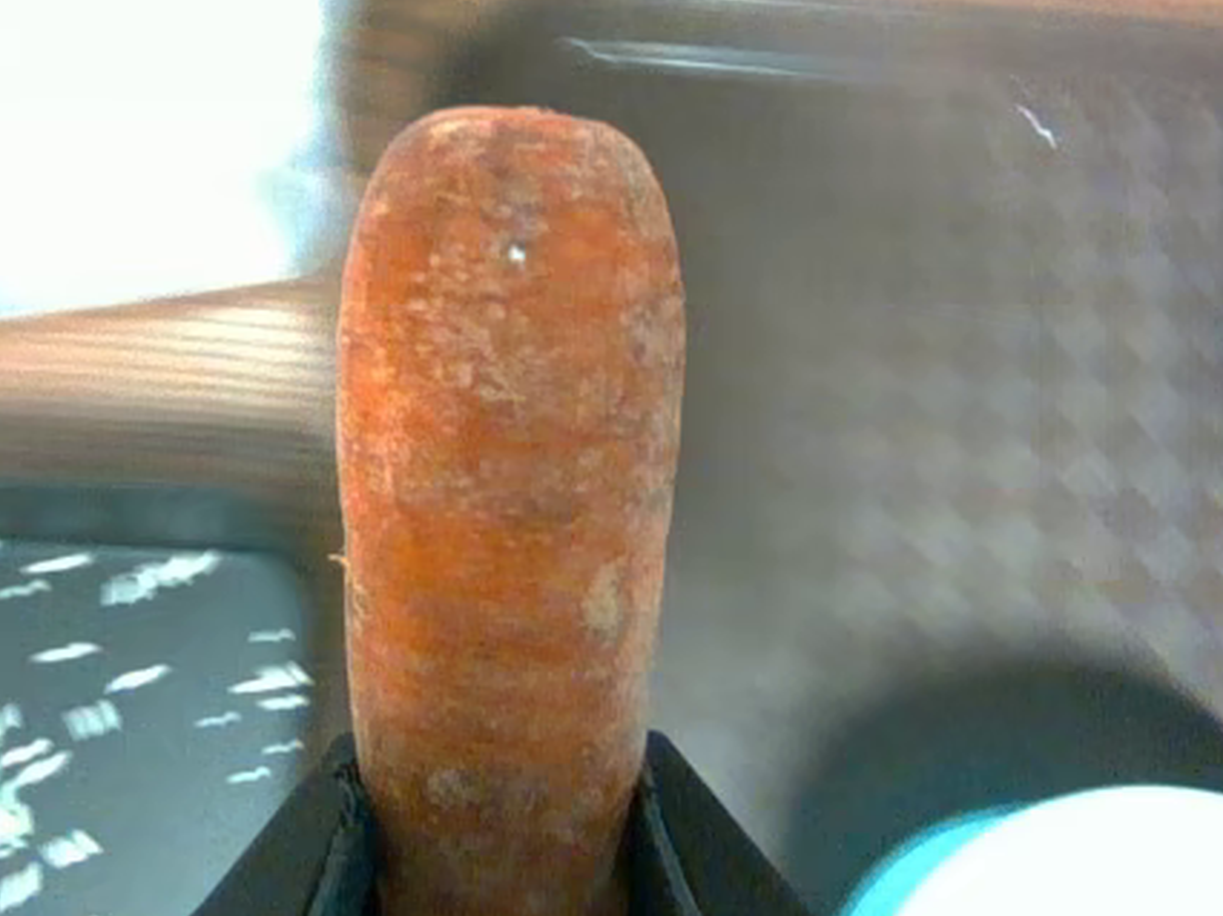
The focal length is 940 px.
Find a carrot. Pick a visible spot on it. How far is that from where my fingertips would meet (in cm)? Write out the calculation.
Where the fingertips would meet: at (476, 785), depth ≈ 9.5 cm
Carrot: at (515, 294), depth ≈ 6.3 cm
Forward = object depth − fingertip depth = 6.3 − 9.5 = -3.2 cm
Right of the fingertips ≈ 0.3 cm
Down from the fingertips ≈ -4.5 cm
Distance = √(forward² + right² + down²) = √((-3.2)² + 0.3² + (-4.5)²) = 5.5 cm
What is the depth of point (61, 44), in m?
0.242
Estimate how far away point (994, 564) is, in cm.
21.7
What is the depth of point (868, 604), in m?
0.215
